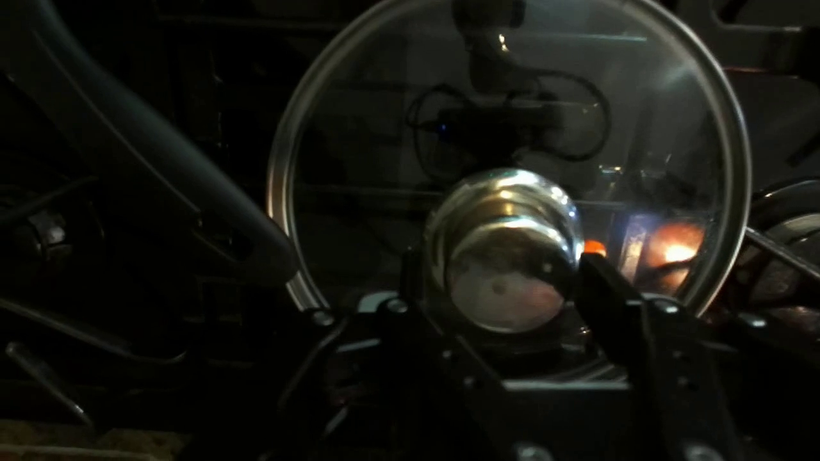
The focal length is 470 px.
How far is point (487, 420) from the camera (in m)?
0.076
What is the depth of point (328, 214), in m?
0.227
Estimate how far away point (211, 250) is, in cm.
15.5
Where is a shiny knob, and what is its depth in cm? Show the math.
Location: (502, 229)
Opposite edges: (446, 196), (566, 298)
Apparent size = √((566 − 446)² + (298 − 196)²) = 157 px
Actual size ≈ 5.4 cm
Distance from the camera = focal length × actual size ÷ apparent size = 470 × 5.4 ÷ 157 = 16.2 cm
